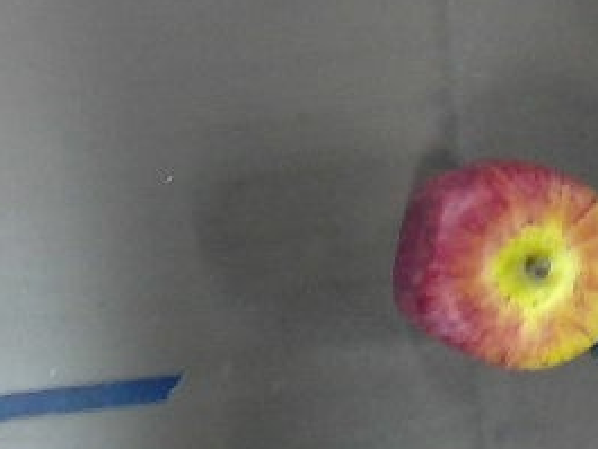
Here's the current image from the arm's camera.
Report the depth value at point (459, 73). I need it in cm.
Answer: 37.5cm
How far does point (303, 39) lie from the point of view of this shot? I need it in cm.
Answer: 36.8cm
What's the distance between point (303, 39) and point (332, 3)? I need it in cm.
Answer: 1.5cm
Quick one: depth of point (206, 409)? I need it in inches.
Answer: 14.8in
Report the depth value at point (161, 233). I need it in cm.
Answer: 36.9cm
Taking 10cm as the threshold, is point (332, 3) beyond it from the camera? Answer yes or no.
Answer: yes
